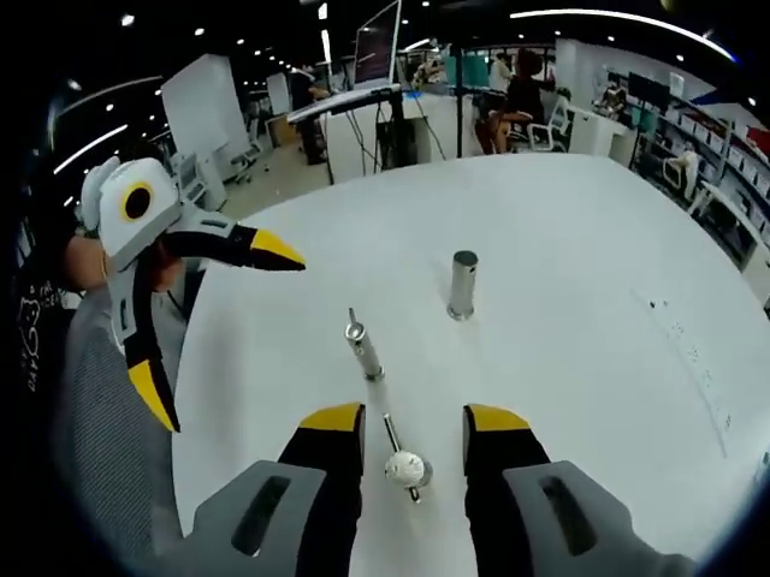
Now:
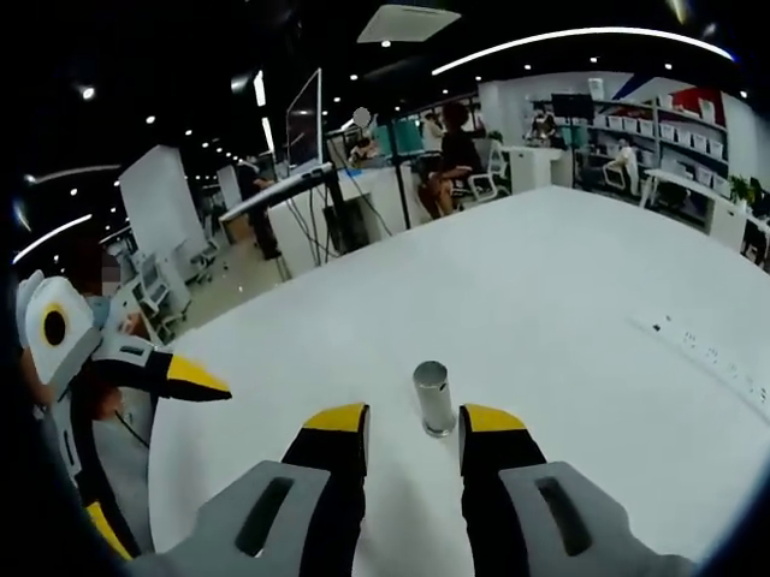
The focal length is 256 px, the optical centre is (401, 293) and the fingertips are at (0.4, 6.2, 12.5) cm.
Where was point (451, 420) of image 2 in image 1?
[470, 308]
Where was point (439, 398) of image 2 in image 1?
[467, 280]
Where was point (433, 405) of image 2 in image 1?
[460, 288]
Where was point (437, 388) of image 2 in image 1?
[468, 269]
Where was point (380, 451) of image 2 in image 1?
[406, 338]
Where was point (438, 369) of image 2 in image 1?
[472, 256]
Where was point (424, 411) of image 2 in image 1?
[451, 293]
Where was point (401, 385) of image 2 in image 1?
[435, 275]
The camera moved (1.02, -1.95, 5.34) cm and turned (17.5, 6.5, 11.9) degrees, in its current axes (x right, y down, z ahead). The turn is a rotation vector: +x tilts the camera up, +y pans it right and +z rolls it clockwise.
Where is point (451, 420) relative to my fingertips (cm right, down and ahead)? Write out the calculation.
In image 1: (470, 308)
Lens distortion: too large to triangulate
Depth ≈ 16.1 cm
Right of the camera ≈ 3.5 cm
Down from the camera ≈ 8.9 cm
From the fingertips = (right, down, depth) − fingertips = (3.5, 8.9, 16.1) − (0.4, 6.2, 12.5) = (3.1, 2.7, 3.6) cm
Between the fingers? no
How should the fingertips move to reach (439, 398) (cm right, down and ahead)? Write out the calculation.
In image 1: (467, 280)
Lens distortion: too large to triangulate
Depth ≈ 13.9 cm
Right of the camera ≈ 2.2 cm
Down from the camera ≈ 6.1 cm
From the fingertips = (right, down, depth) − fingertips = (2.2, 6.1, 13.9) − (0.4, 6.2, 12.5) = (1.8, -0.1, 1.4) cm
Between the fingers? maybe
